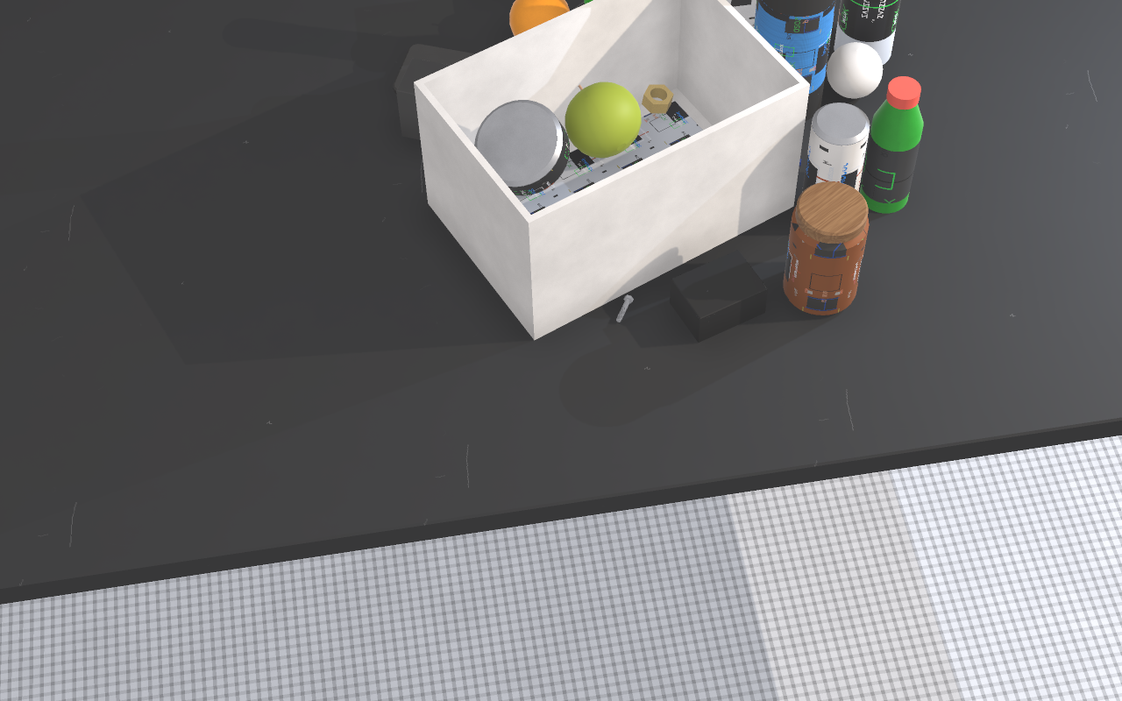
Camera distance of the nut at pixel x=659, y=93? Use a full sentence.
The nut at pixel x=659, y=93 appears at a camera distance of 1.75 m.
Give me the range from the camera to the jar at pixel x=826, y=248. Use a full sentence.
The jar at pixel x=826, y=248 sits 1.61 m from the camera.
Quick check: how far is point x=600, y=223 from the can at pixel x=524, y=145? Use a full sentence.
distance from point x=600, y=223 to the can at pixel x=524, y=145 is roughly 0.11 m
